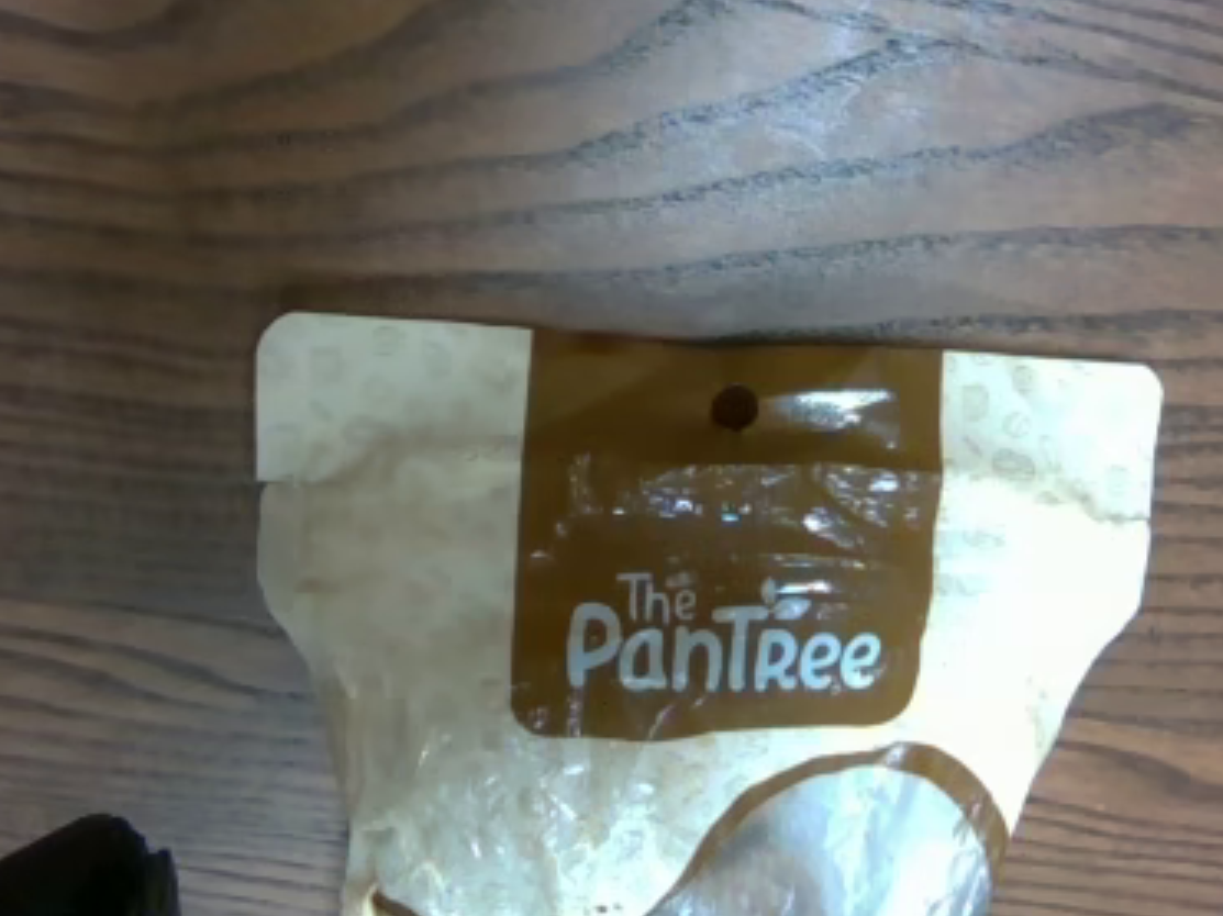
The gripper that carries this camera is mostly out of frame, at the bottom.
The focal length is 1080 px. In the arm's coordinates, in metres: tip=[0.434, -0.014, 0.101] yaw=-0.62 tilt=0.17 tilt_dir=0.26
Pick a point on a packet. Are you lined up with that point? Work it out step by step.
Packet: pixel (703, 594)
Where the gripper would land: (607, 552)
Gap right in the image ≈ 0.015 m
Gap up in the image ≈ -0.007 m
Image right, in the arm's axes = (cos(yaw), sin(yaw)) = (cos(-0.62), sin(-0.62)) = (0.814, -0.581)
Image up, in the arm's axes = (-sin(yaw), cos(yaw)) = (0.581, 0.814)
Move = gap right × image right + gap up × image up = 0.015 × (0.814, -0.581) + (-0.007) × (0.581, 0.814) = (0.008, -0.014) m
New position = tip + move = (0.434, -0.014) + (0.008, -0.014) = (0.442, -0.028) m
Distance to move = √(0.008² + (-0.014)²) = 0.016 m
Lined up (within 0.02 m)? 0.016 < 0.02, so yes
